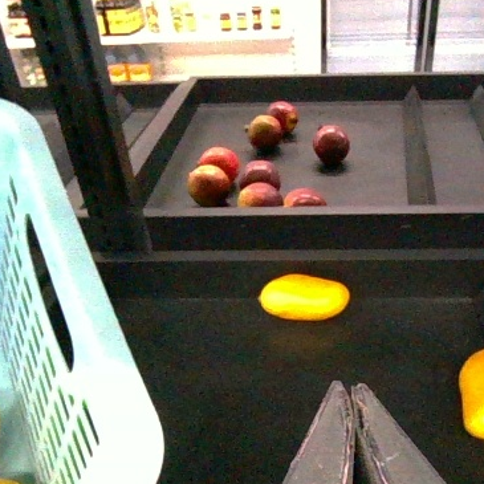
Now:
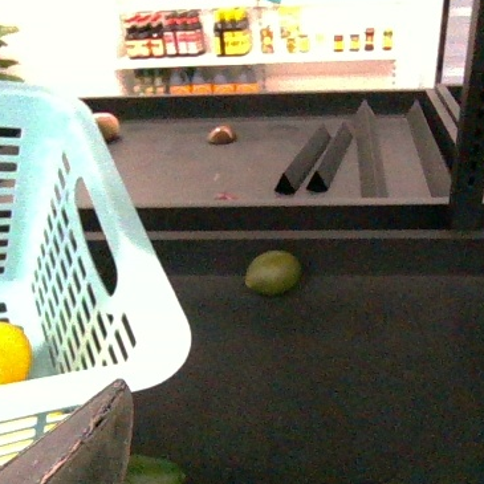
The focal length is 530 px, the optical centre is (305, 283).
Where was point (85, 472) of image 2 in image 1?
on the gripper
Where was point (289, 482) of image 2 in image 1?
out of view
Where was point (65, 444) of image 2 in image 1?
on the gripper
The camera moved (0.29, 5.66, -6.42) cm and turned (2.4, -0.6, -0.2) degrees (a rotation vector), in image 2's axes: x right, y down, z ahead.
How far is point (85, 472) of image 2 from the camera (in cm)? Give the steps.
In image 1: it moves with the camera, so can't triangulate
Depth by eye ≈ 8.0 cm
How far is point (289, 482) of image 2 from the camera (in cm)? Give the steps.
In image 1: out of view, so can't triangulate
Depth by eye ≈ 54.3 cm
